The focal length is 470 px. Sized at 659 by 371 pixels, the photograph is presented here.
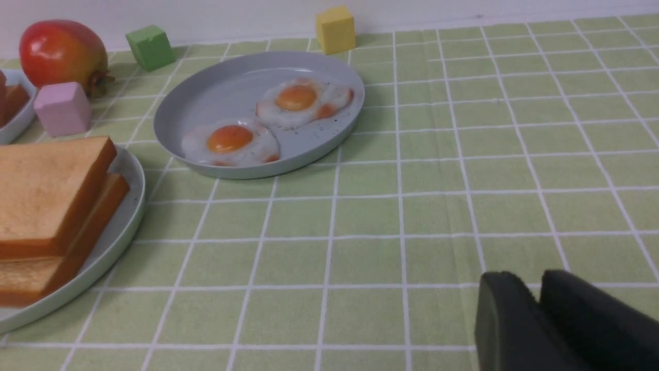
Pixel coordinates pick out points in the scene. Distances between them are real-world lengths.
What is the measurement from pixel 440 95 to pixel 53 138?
14.20 inches

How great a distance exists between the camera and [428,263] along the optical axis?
0.943 feet

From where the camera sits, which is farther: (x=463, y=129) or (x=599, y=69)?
(x=599, y=69)

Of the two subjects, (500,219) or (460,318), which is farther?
(500,219)

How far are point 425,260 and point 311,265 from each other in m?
0.07

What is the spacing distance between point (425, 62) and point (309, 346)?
324 mm

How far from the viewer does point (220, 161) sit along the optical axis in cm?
36.7

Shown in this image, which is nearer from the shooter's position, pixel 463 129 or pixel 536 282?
pixel 536 282

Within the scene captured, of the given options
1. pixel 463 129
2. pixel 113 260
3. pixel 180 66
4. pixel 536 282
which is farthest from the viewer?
pixel 180 66

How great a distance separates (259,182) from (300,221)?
5.7 centimetres

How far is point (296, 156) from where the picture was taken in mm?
346

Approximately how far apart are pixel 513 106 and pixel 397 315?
0.753 ft

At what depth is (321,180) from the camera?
1.164 ft

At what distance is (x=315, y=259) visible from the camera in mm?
299

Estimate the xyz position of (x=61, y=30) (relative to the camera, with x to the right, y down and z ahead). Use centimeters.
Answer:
(-26.3, -15.5, 44.3)

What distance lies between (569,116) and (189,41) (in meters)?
0.43

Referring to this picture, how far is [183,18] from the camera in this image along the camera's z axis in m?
0.55

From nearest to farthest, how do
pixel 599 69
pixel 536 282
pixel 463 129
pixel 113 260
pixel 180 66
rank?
pixel 536 282, pixel 113 260, pixel 463 129, pixel 599 69, pixel 180 66

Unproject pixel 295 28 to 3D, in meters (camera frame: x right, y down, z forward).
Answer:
(-0.052, -0.194, 0.549)

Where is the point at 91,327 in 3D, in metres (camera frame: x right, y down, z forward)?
(-0.147, 0.079, 0.278)

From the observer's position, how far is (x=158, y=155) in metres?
0.40

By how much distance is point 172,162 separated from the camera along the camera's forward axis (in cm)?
39.2

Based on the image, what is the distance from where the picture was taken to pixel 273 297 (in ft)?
0.92
